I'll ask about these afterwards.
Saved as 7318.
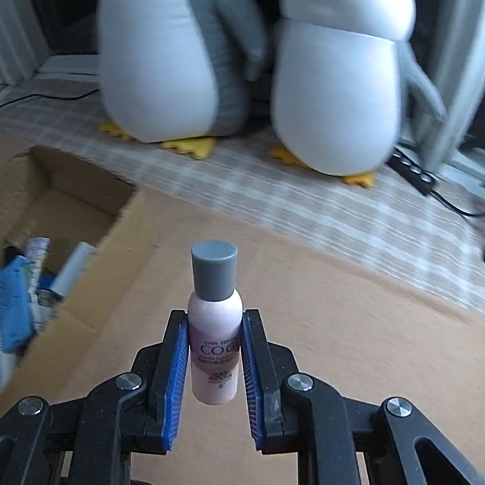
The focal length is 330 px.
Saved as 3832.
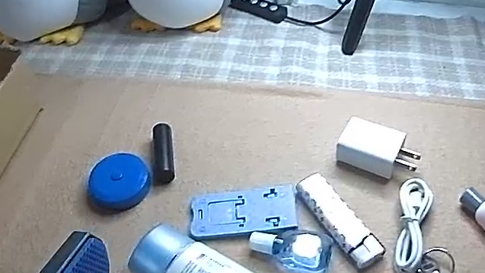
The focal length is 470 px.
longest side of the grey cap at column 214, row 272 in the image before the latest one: 0.020 m
